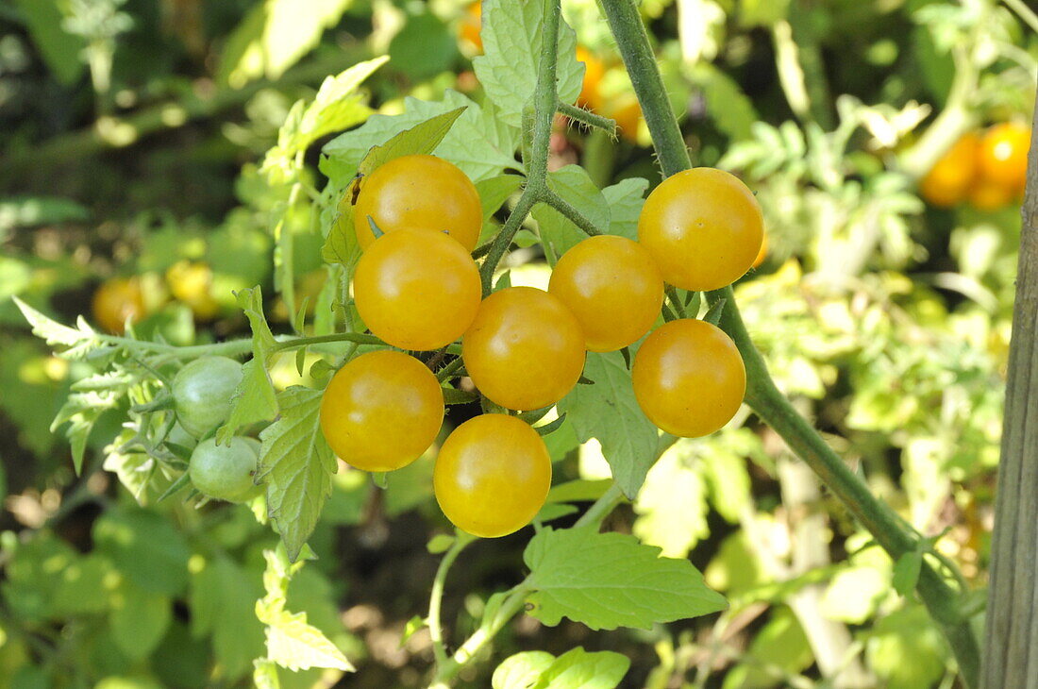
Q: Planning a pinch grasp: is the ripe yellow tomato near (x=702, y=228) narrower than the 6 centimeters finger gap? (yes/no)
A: Yes
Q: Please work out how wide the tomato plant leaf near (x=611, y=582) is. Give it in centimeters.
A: About 2.2 centimeters
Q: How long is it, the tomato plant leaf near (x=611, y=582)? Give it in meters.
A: About 0.047 meters
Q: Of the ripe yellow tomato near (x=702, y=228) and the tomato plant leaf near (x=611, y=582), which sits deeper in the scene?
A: The tomato plant leaf
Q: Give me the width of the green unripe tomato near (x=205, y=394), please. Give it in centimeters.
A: About 1.7 centimeters
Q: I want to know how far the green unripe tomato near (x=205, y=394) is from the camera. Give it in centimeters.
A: About 29.3 centimeters
